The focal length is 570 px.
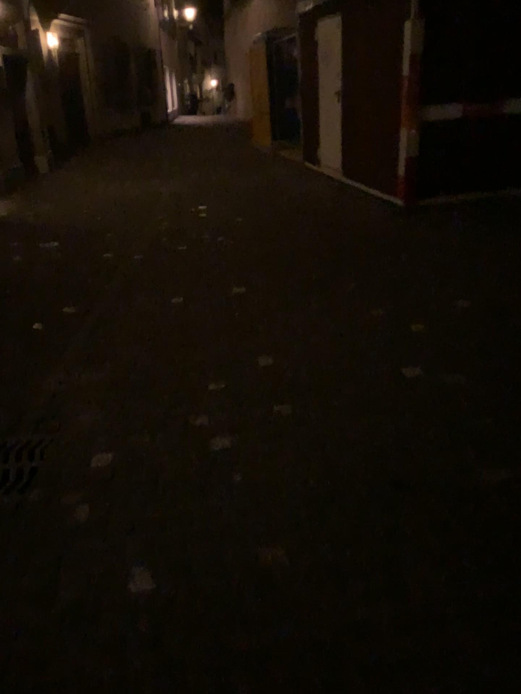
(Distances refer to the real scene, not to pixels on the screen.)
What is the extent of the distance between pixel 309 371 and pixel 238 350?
53 centimetres

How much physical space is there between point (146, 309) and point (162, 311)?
0.50 ft

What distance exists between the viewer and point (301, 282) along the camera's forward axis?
4.56 metres

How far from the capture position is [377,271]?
4746 millimetres

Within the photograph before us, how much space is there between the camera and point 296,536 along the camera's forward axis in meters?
1.99

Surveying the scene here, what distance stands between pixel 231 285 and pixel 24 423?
2135 mm

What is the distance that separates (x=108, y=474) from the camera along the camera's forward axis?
241cm

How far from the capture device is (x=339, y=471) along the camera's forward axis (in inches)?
91.7

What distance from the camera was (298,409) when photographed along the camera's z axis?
2.83m

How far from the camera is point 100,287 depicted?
477cm

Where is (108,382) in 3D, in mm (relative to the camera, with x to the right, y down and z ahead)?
(-848, 241, 3223)

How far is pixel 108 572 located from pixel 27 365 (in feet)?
6.23

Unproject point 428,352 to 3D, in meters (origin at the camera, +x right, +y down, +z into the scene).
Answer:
(0.98, 0.08, 3.31)

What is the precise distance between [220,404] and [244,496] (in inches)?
30.4

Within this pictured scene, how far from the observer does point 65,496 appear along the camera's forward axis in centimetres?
228

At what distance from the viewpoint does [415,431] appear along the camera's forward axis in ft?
8.46

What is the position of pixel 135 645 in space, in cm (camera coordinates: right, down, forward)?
(-35, 86, 162)
